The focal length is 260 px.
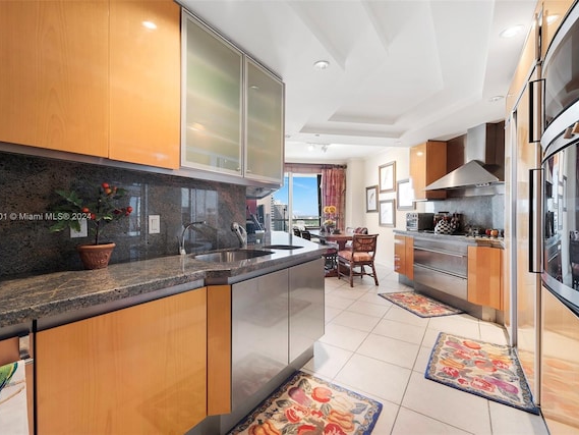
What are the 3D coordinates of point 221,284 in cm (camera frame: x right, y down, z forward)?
(-35, 34, 132)

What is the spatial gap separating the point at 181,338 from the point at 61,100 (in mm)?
1122

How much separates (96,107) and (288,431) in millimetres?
1898

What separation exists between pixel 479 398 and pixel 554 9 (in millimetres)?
2228

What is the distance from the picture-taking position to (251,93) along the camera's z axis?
2038 millimetres

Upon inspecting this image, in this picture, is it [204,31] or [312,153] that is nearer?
[204,31]

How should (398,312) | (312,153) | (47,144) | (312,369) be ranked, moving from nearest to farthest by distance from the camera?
(47,144) < (312,369) < (398,312) < (312,153)

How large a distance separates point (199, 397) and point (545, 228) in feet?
6.43

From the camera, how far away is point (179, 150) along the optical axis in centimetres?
151

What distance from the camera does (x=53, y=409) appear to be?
0.82 meters

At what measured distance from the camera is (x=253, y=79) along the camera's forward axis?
205 centimetres

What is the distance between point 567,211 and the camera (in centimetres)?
108

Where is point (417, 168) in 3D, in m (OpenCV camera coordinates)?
(2.19, -0.84, 4.48)

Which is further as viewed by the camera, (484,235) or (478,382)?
(484,235)

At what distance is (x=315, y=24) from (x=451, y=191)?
3462 mm

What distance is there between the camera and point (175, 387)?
45.8 inches

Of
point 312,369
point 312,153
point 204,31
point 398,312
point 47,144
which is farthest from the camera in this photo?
point 312,153

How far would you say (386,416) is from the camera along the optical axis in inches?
61.2

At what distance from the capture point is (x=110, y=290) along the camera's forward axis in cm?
93

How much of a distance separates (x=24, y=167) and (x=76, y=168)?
20 centimetres

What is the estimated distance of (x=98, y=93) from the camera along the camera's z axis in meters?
1.15

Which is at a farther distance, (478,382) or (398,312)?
(398,312)

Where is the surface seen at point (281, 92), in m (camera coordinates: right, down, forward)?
(-0.07, -1.12, 2.34)
